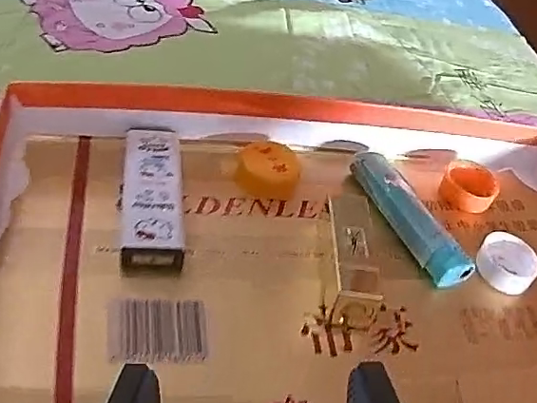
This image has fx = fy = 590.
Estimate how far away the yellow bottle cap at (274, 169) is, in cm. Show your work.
True size ~ 2.9 cm
Edge pixels: (236, 169), (299, 169)
Apparent size = 299 - 236 = 63 px
Depth = focal length * true size / apparent size = 590 * 2.9 / 63 = 27.2 cm
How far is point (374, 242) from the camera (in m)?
0.259
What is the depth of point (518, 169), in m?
0.319
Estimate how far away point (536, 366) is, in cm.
23.1
